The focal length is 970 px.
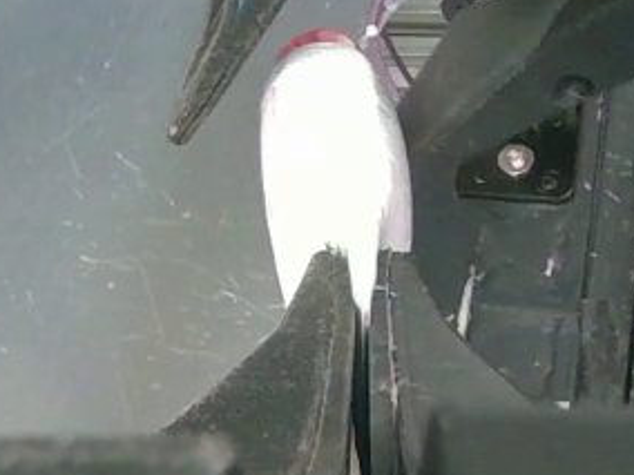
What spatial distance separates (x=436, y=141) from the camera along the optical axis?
0.225 m

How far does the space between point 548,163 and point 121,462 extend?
0.543 m

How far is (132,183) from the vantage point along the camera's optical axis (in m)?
0.651

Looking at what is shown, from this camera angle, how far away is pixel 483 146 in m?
0.224

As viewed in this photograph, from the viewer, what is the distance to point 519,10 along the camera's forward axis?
22.0 centimetres

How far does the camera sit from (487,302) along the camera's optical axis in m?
0.540

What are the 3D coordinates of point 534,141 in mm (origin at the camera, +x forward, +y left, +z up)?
(562, -129, 57)

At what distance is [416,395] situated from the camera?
0.087 m

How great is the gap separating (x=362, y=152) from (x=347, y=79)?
3.2 centimetres

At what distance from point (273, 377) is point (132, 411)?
20.13 inches

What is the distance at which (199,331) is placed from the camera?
0.592m

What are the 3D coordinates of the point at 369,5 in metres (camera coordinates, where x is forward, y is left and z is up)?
(0.642, -0.036, 0.157)

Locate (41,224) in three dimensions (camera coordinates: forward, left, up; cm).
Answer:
(66.4, 18.3, 1.1)

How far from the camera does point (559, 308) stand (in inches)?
20.72

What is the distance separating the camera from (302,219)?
0.164 meters

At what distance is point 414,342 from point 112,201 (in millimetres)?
568
